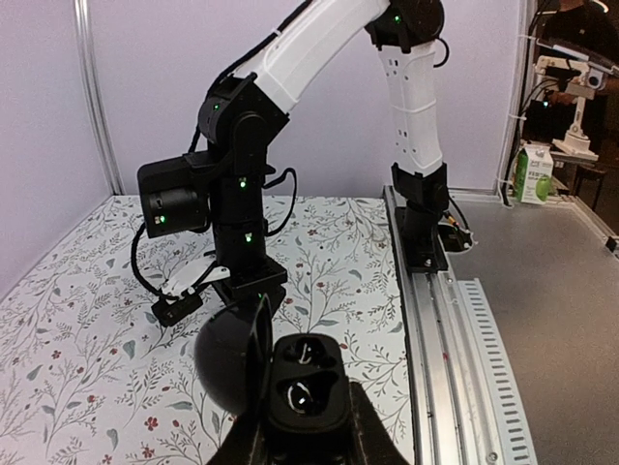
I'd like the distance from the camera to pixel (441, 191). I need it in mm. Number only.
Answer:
474
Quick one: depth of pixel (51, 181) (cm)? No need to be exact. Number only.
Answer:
60
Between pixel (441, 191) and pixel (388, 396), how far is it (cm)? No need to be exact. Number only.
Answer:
31
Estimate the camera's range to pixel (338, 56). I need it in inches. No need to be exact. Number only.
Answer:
24
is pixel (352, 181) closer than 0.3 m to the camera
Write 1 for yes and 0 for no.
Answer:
0
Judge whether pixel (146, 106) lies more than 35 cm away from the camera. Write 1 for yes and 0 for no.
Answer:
1
